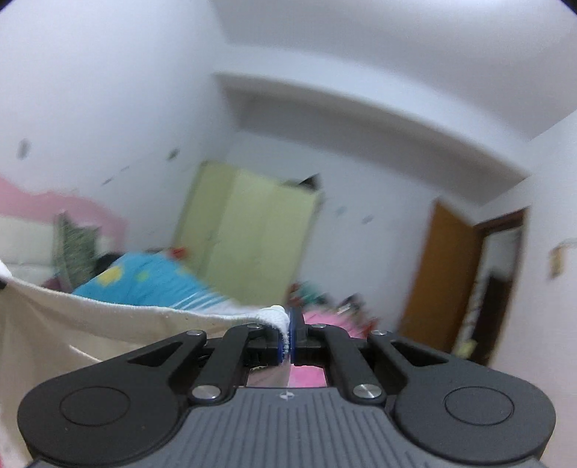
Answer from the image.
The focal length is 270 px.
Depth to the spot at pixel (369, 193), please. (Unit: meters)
That's 2.389 m.
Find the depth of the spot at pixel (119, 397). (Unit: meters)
I'd estimate 0.045 m.
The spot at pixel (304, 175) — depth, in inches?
The spot at pixel (304, 175) sits about 98.4 in away.
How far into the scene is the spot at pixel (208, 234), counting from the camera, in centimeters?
I'd estimate 210.4 cm.
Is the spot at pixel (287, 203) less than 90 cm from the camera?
no
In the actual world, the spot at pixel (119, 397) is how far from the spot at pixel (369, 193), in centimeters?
Around 249.8 cm, point to point.
